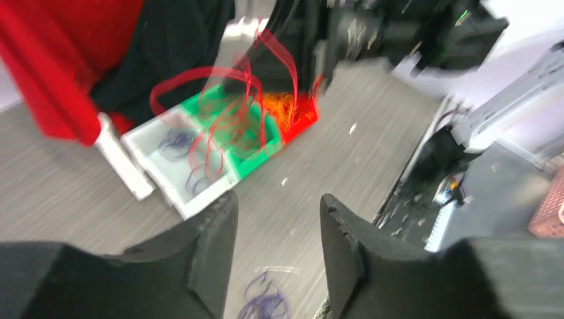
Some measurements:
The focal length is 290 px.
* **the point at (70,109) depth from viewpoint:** 40 cm
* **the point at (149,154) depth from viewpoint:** 56 cm
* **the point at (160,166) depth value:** 56 cm
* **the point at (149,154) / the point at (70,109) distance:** 18 cm
